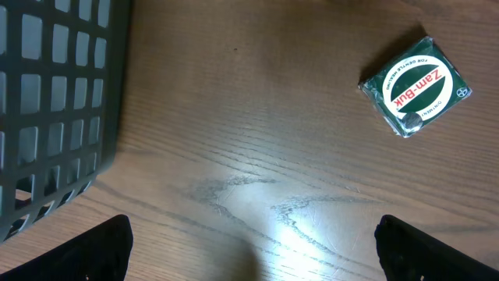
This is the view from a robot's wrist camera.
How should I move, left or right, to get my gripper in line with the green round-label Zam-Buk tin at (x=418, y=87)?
Right
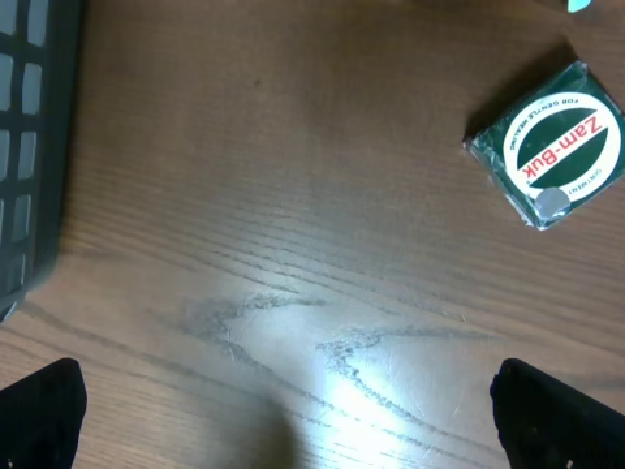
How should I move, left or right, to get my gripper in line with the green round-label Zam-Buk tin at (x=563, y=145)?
Right
